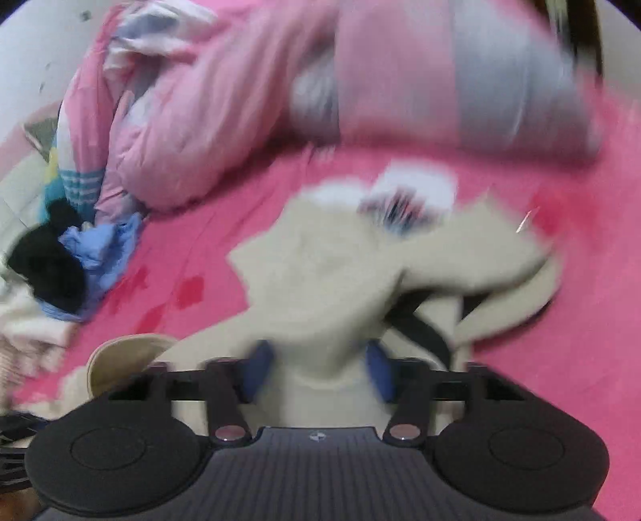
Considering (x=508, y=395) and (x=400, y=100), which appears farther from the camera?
(x=400, y=100)

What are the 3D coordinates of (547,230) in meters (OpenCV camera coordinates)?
(0.277, -0.052, 0.287)

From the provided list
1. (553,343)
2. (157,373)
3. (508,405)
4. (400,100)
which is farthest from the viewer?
(400,100)

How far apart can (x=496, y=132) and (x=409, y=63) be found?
16.3cm

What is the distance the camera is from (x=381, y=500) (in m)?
0.039

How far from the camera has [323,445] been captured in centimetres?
5.6

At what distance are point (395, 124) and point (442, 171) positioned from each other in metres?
0.106

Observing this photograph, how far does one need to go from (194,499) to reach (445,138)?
432 mm

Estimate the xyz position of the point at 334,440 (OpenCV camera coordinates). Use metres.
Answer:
(0.003, 0.036, 0.057)

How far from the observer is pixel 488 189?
0.326 meters

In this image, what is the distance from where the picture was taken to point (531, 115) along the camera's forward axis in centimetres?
27.7

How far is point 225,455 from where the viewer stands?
0.050 m

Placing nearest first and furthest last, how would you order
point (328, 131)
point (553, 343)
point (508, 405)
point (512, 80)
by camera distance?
point (508, 405)
point (553, 343)
point (512, 80)
point (328, 131)

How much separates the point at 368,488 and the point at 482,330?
16.9 cm

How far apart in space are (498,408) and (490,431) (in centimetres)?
1.0

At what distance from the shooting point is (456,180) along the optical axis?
34.8 cm

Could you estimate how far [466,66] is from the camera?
303 mm

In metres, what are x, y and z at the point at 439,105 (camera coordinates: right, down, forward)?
(0.163, -0.231, 0.343)

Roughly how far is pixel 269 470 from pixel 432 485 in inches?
1.20

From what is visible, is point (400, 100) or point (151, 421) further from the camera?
point (400, 100)

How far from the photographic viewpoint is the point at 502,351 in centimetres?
21.9

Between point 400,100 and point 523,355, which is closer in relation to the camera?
point 523,355

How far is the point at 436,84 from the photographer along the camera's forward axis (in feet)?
1.108
